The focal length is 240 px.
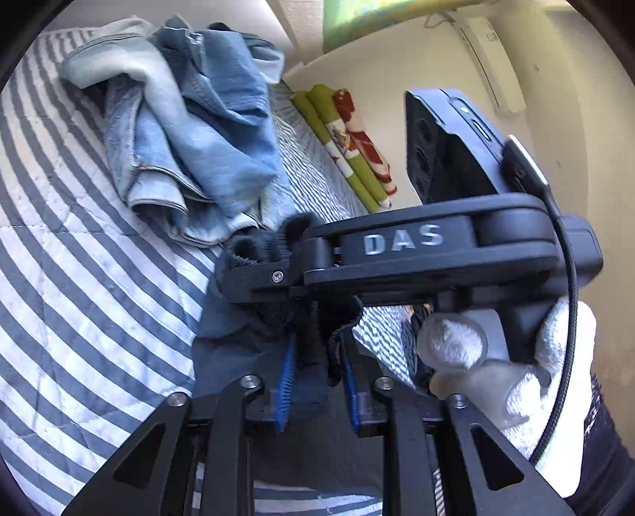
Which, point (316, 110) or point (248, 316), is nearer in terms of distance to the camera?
point (248, 316)

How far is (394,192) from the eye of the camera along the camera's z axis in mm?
1601

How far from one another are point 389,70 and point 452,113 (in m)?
2.079

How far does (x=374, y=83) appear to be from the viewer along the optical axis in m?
1.494

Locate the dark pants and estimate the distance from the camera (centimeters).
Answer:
[238,357], 13.0 centimeters

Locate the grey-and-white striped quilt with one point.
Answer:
(79, 278)

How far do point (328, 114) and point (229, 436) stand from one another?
1.572 meters

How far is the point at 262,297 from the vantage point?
0.313 feet

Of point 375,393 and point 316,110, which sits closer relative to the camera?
point 375,393

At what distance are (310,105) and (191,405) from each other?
5.229ft

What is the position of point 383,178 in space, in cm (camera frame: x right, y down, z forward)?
(42.7, -59.8, 152.0)

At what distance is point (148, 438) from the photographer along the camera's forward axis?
0.150 feet

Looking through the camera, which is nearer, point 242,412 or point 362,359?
point 242,412

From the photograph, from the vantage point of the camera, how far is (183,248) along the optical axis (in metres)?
0.148

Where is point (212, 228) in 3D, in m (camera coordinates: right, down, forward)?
(-0.084, -0.031, 0.174)

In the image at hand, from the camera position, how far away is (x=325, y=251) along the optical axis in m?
0.076

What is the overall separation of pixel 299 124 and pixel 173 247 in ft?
3.261

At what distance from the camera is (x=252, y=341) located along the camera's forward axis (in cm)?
13.4

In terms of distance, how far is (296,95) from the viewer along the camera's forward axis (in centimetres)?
125.8
